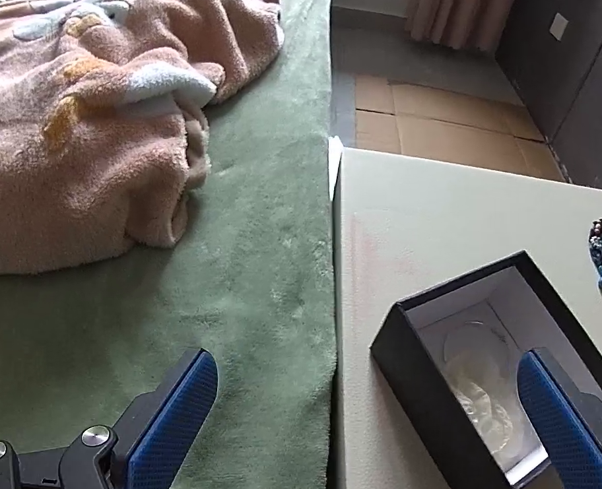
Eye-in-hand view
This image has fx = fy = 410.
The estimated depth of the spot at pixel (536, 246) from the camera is 0.31 meters.
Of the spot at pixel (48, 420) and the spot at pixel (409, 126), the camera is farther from the spot at pixel (409, 126).
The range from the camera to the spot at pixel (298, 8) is 0.60 meters.
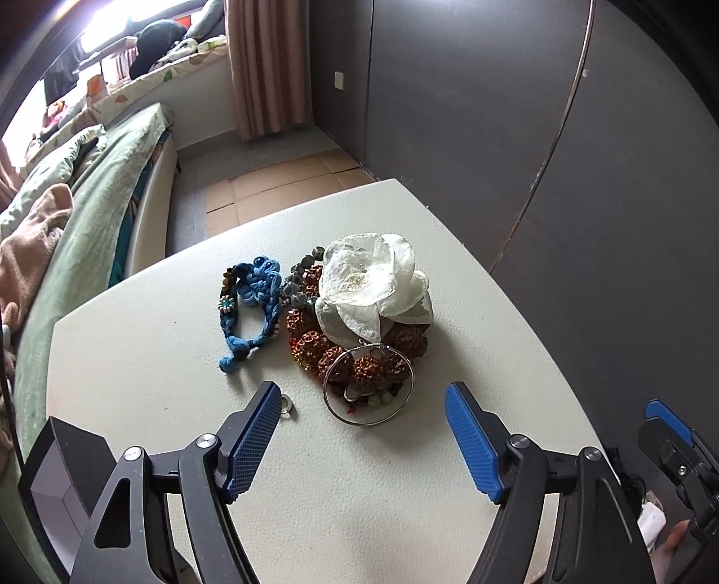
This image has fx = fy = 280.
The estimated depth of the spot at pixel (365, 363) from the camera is 0.14 meters.
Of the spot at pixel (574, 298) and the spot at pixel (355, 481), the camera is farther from the spot at pixel (574, 298).
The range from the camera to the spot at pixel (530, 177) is 0.42 meters.
